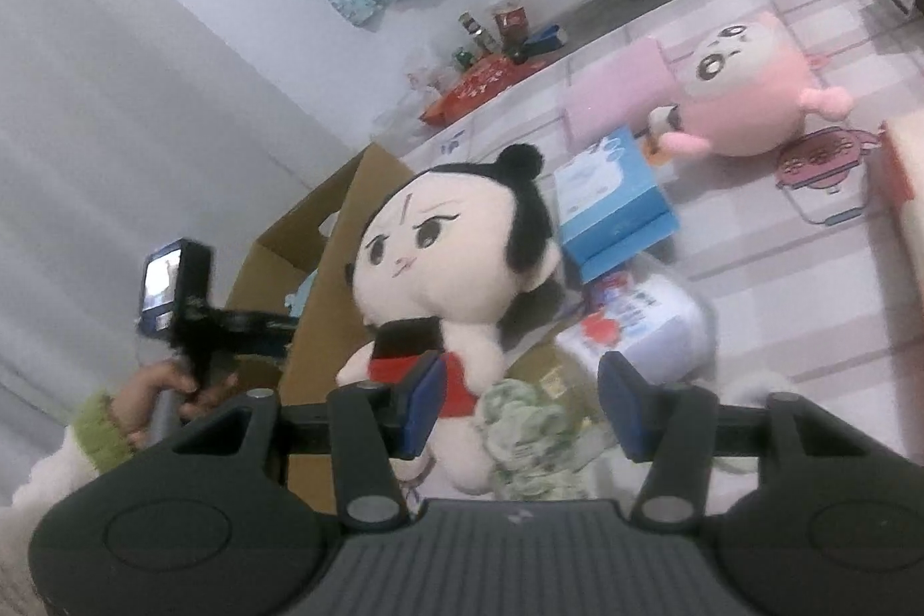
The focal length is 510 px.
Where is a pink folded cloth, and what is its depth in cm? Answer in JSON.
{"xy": [614, 98], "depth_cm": 39.6}
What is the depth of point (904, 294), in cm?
19.9
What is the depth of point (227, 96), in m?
1.381
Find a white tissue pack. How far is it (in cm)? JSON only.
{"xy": [641, 325], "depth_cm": 22.7}
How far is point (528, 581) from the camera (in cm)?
4.5
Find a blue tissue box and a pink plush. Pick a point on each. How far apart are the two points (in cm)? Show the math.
Blue tissue box: pixel (614, 205), depth ≈ 30.9 cm
Pink plush: pixel (741, 91), depth ≈ 26.6 cm
Gap across the image ≈ 9.6 cm
Depth gap = 30.9 - 26.6 = 4.3 cm
Total distance = √(gap across the image² + depth gap²) = √(9.6² + 4.3²) = 10.5 cm
